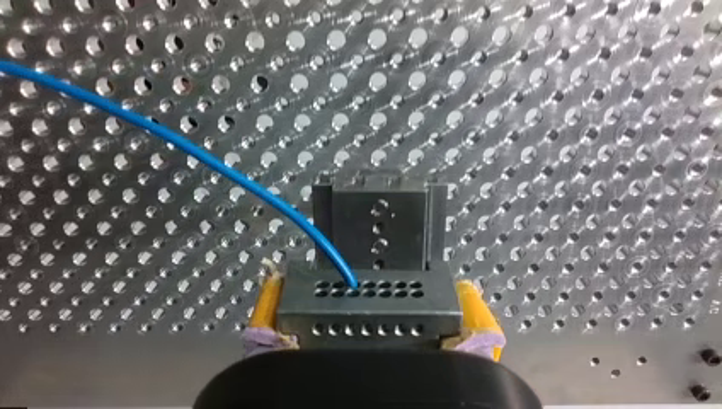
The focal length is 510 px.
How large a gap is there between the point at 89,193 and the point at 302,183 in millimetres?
121

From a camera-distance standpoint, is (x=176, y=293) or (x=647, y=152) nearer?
(x=647, y=152)

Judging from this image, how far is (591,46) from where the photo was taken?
0.825 ft

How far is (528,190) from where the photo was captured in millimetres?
286

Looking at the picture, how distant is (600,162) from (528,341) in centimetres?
12.2

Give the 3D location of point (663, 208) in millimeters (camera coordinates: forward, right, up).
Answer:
(288, 168, 6)

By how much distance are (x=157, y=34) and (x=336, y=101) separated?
9.3cm

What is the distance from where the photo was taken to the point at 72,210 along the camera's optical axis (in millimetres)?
296

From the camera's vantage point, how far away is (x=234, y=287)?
316mm

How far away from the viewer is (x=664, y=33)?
249mm

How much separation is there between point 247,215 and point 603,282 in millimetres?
215

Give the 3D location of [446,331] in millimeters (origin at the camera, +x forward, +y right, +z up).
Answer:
(120, 20, -26)

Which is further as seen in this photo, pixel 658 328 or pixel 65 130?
pixel 658 328

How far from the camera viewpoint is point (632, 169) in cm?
27.8

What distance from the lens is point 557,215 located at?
29.2 centimetres

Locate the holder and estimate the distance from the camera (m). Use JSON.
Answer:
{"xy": [380, 224], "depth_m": 0.145}

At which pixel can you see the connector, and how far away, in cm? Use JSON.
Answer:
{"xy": [366, 295], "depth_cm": 12.8}

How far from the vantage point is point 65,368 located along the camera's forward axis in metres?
0.35

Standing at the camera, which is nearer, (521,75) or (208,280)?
(521,75)

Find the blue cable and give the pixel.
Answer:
[176,138]
